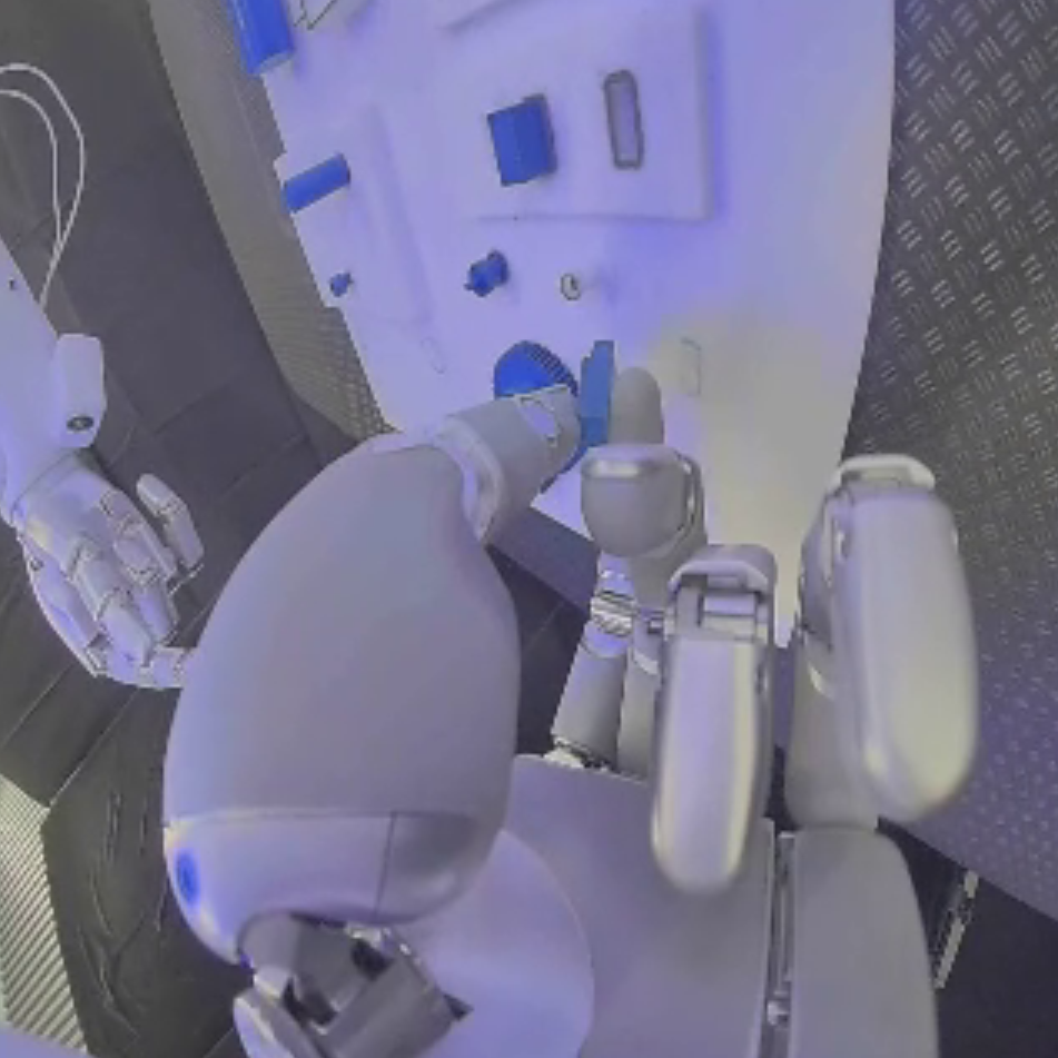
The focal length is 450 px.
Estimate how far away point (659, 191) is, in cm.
12.7
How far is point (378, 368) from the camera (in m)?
0.347
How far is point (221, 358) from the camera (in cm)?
112.6
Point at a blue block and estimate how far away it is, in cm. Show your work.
Location: (525, 148)
Endpoints: (515, 103), (531, 178)
Span in the image = sqrt((531 - 515)**2 + (178 - 103)**2) = 77 px
Real span ~ 2.2 cm
Depth = focal length * real span / span in the image = 450 * 2.2 / 77 = 12.9 cm
